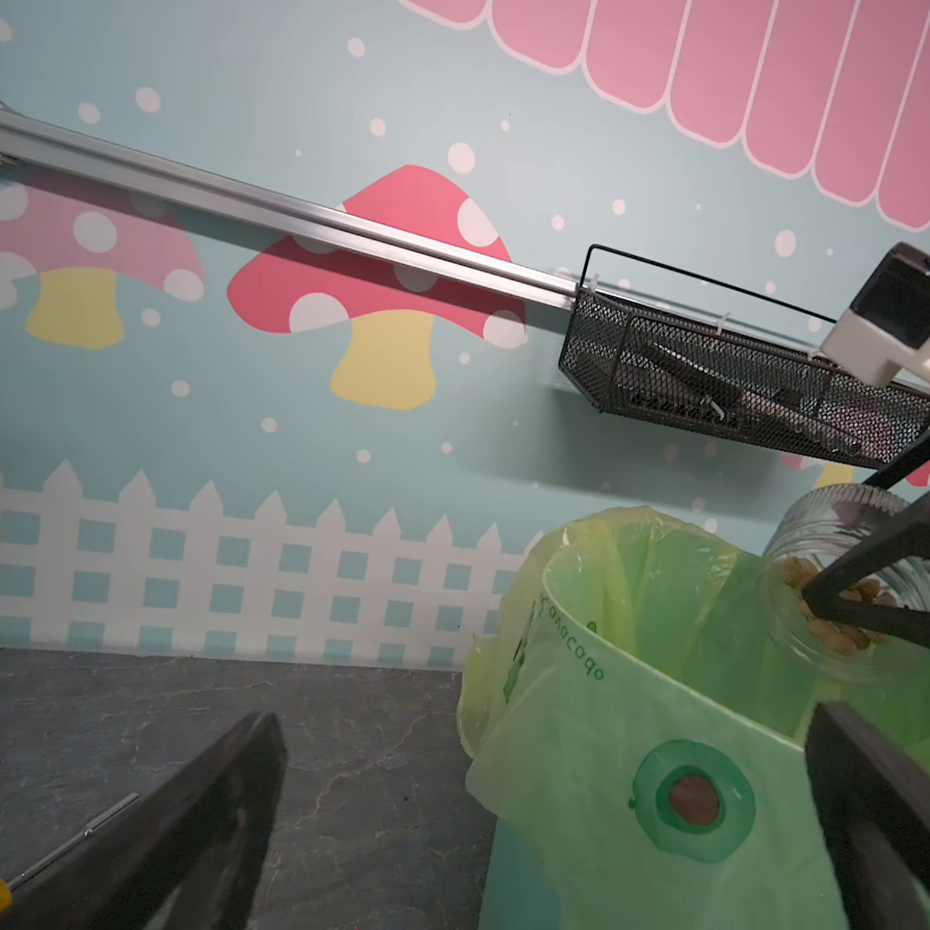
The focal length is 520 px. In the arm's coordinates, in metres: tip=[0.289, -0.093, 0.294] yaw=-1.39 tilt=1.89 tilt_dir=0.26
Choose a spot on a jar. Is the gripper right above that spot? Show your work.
Jar: pixel (804, 540)
Going straight down, the gripper lands: below the image
Gap right in the image: about 0.133 m
Gap up in the image: about 0.167 m
Image right, in the arm's axes = (cos(yaw), sin(yaw)) = (cos(-1.39), sin(-1.39)) = (0.180, -0.984)
Image up, in the arm's axes = (-sin(yaw), cos(yaw)) = (0.984, 0.180)
Move = gap right * image right + gap up * image up = 0.133 * (0.180, -0.984) + 0.167 * (0.984, 0.180) = (0.188, -0.101) m
New position = tip + move = (0.289, -0.093) + (0.188, -0.101) = (0.477, -0.194) m
Length of the move = sqrt(0.188^2 + (-0.101)^2) = 0.213 m
Lined up (within 0.02 m)? 0.213 >= 0.02, so no
